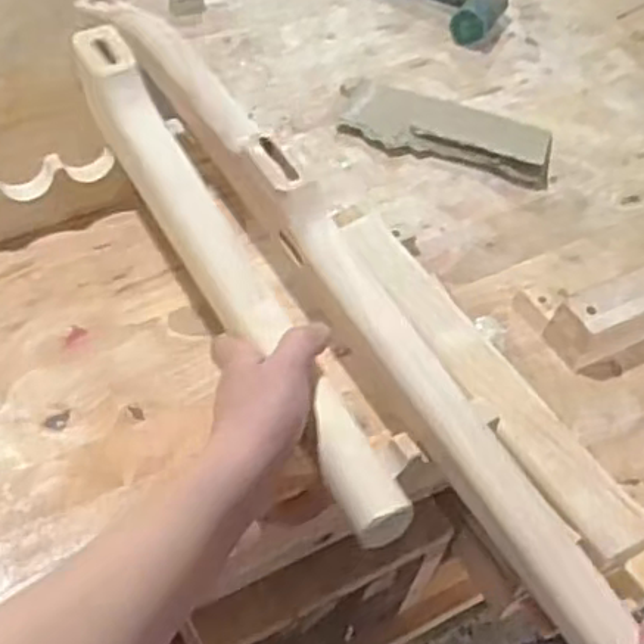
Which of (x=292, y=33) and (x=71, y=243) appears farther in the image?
(x=292, y=33)

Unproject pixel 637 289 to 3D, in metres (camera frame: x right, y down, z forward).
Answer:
(0.297, -0.028, 0.844)

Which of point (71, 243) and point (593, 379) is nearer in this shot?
point (71, 243)

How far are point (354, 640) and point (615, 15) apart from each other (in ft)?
3.09

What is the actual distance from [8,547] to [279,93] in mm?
709

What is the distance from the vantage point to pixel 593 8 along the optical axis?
1.24 m

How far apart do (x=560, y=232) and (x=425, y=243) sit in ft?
0.49

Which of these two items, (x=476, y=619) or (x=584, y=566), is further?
(x=476, y=619)

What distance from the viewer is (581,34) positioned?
120.1 cm

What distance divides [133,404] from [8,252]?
0.17 meters

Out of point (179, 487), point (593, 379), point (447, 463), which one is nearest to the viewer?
point (179, 487)

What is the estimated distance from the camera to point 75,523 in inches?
20.26

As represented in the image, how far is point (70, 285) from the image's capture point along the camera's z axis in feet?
2.07

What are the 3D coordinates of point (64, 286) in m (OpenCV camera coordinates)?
(-0.190, -0.025, 0.632)

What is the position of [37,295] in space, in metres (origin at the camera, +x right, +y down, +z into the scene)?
(-0.208, -0.019, 0.624)

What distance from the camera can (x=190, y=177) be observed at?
0.56 meters

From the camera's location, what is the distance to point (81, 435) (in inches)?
21.80

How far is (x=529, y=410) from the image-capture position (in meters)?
0.65

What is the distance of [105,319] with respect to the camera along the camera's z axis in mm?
614

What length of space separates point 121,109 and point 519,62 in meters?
0.70

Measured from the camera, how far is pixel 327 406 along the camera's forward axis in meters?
0.47

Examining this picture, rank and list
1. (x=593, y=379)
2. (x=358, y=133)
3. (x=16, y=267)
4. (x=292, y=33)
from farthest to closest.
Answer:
(x=292, y=33)
(x=358, y=133)
(x=593, y=379)
(x=16, y=267)

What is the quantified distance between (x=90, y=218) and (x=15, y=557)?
27.7 centimetres
